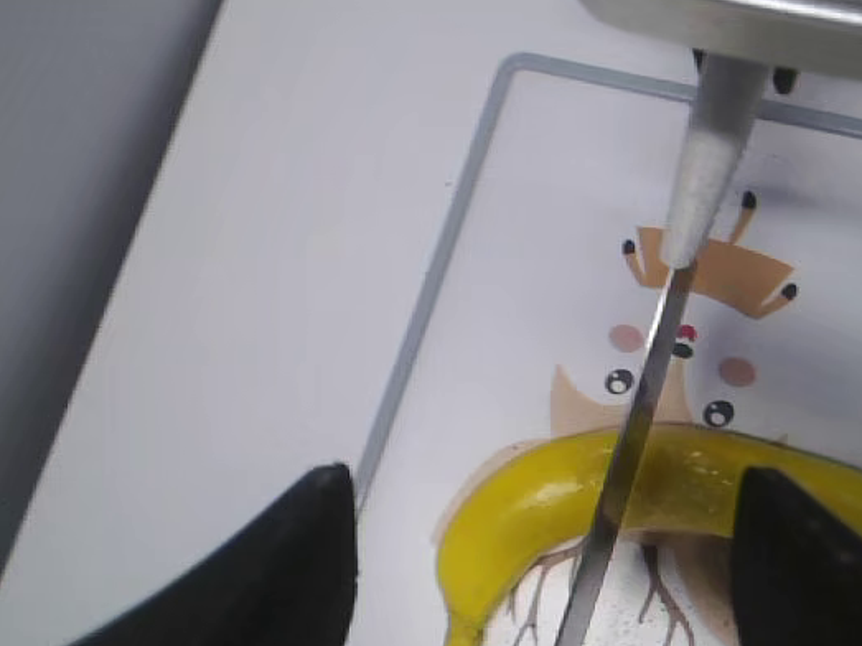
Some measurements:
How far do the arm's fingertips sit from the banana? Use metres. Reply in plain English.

The straight-line distance between the gripper tips and the banana is 0.158 m.

